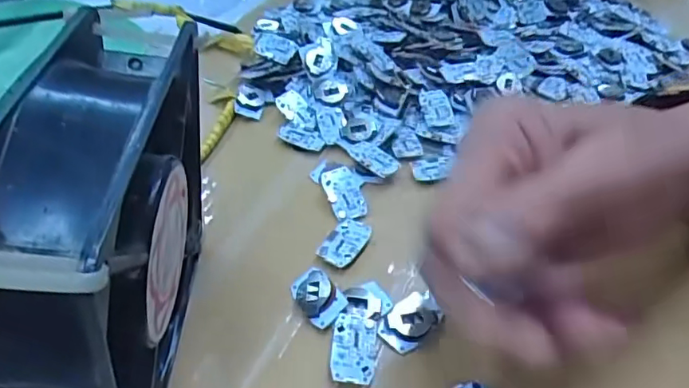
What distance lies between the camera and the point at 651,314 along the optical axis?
0.264 metres

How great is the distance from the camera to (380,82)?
35.6 centimetres

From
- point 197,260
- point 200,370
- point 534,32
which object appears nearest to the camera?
point 200,370

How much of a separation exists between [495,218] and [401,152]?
0.156 meters

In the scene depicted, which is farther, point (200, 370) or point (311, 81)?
point (311, 81)

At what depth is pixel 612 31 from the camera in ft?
1.496

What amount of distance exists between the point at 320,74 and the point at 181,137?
0.186m

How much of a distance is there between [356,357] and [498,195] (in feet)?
0.298

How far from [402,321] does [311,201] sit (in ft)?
0.289

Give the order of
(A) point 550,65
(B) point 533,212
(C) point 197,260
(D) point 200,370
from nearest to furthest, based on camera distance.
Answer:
(B) point 533,212
(D) point 200,370
(C) point 197,260
(A) point 550,65

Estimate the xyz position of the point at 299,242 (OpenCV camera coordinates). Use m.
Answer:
(-0.022, 0.024, 0.276)

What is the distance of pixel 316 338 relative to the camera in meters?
0.235

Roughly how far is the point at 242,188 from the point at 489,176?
15.7cm

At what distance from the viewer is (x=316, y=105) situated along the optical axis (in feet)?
1.146

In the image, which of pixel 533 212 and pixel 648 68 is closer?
pixel 533 212

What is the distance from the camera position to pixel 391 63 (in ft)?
1.210

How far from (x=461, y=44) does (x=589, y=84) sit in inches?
3.74

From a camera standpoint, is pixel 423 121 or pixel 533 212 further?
pixel 423 121

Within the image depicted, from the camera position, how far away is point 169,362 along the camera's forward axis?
0.227 m

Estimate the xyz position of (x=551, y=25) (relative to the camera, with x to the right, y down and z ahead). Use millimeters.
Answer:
(174, -142, 465)

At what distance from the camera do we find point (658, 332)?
0.845 feet

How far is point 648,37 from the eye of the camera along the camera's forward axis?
44.6 cm

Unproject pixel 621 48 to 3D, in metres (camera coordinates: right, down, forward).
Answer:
(0.214, -0.112, 0.427)
